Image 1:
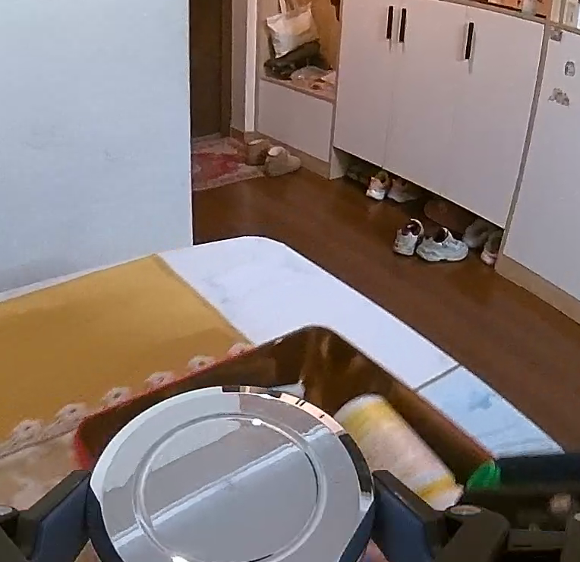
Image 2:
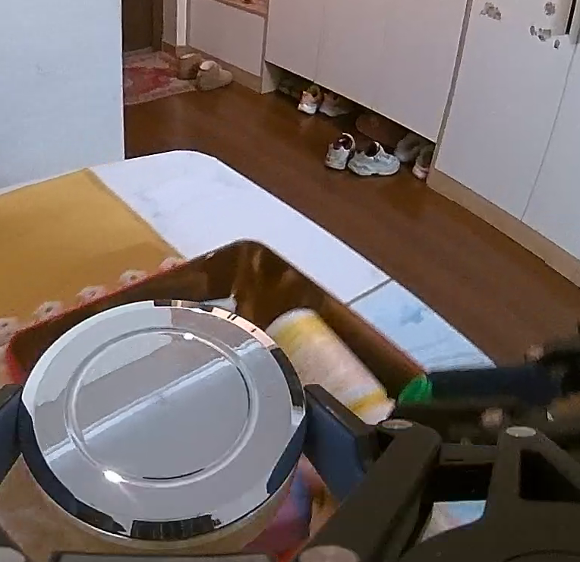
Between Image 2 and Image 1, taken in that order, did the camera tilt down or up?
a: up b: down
a
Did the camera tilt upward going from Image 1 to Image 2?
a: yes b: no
b
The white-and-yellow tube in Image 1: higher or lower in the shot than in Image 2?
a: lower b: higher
a
